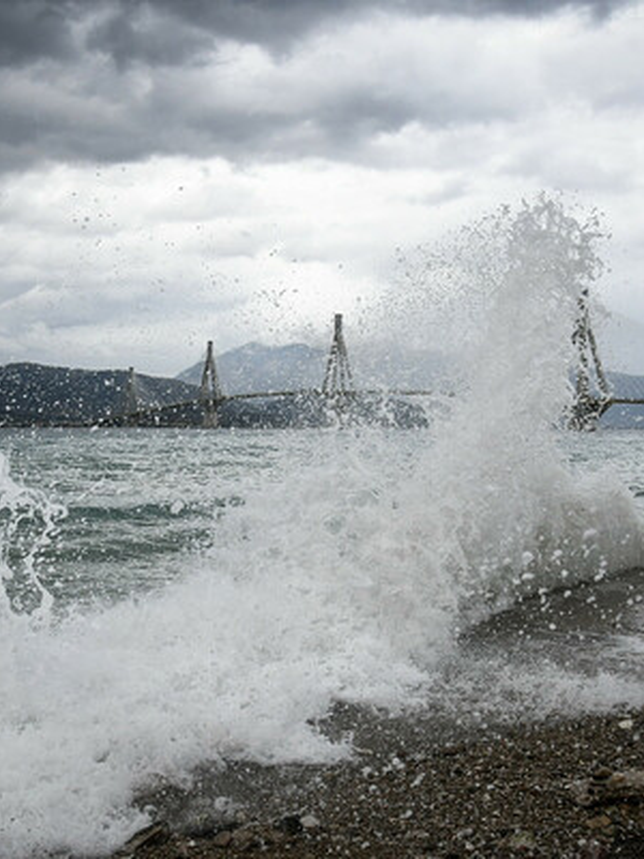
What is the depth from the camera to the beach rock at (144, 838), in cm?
326.8
